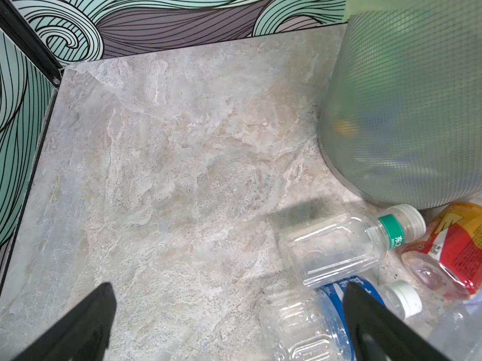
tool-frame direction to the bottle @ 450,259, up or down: Down.
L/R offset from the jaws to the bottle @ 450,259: Right by 0.223 m.
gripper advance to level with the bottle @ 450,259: 0.105 m.
